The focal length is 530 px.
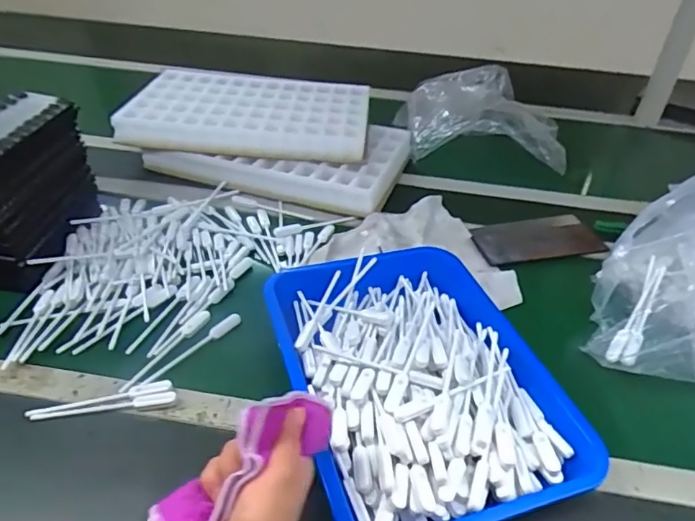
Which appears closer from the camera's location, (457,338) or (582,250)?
(457,338)

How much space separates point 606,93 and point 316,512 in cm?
143.6

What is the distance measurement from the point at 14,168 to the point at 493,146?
79.6cm

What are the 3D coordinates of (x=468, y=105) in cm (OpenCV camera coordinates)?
(24.3, -31.2, 107.6)

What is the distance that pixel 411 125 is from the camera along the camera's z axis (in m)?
1.02

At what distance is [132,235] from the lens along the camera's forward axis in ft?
2.48

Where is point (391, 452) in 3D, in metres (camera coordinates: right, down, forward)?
(0.040, 0.174, 0.484)

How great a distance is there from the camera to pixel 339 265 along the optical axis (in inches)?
27.55

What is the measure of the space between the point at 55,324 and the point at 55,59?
3.190 feet

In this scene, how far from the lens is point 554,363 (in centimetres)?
70.4

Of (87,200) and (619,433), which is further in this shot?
(87,200)

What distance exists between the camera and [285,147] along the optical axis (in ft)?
2.83

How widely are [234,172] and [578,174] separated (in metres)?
0.90

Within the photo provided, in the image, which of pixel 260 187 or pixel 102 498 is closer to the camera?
pixel 102 498

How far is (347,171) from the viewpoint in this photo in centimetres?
84.7

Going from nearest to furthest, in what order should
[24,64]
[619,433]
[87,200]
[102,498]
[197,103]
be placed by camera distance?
[102,498], [619,433], [87,200], [197,103], [24,64]

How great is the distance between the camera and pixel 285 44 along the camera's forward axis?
1455 millimetres

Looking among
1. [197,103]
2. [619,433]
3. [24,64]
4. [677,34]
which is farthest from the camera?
[24,64]

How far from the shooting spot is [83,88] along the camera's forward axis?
4.350 feet

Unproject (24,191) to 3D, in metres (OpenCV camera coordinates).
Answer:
(-0.392, -0.084, 0.649)

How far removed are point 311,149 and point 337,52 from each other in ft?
2.25

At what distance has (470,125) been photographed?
100.5 cm

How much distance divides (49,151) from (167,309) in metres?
0.25
